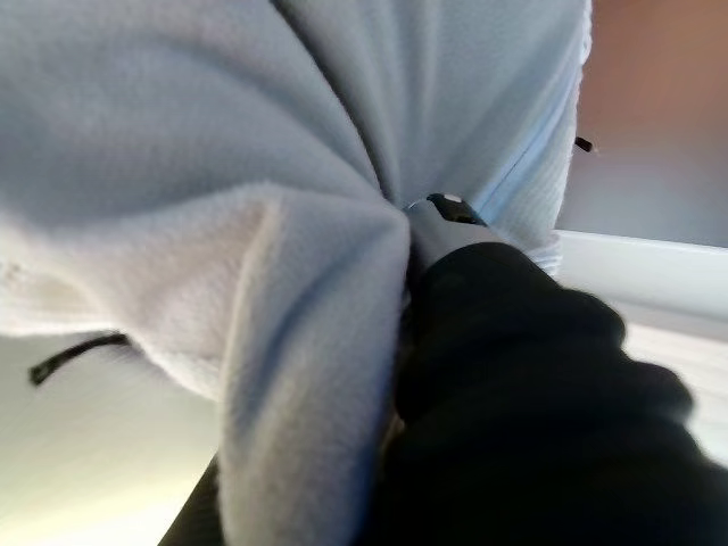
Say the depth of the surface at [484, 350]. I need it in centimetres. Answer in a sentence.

The surface at [484, 350] sits 5.0 cm from the camera.

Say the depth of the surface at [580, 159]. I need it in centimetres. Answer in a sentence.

The surface at [580, 159] sits 64.6 cm from the camera.

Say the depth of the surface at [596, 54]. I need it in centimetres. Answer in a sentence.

The surface at [596, 54] sits 67.0 cm from the camera.

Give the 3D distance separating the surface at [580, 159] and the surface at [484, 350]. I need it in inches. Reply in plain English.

Straight-line distance, the surface at [580, 159] to the surface at [484, 350]: 29.4 in.

